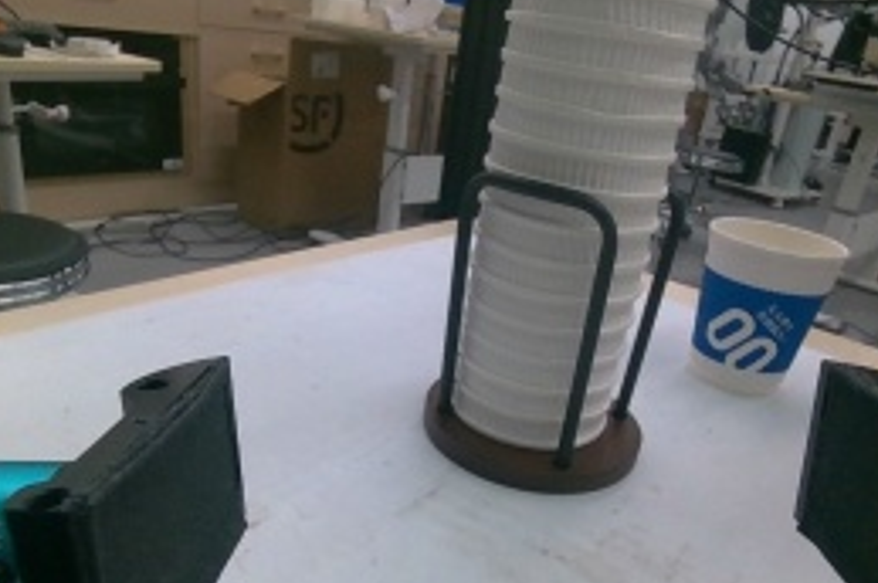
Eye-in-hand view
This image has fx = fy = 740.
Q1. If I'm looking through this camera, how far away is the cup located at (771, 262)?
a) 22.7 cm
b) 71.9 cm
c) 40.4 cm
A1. c)

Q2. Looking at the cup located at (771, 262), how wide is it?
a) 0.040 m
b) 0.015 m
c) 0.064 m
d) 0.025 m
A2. c)

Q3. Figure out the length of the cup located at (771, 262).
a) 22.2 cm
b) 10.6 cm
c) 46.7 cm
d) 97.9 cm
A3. b)

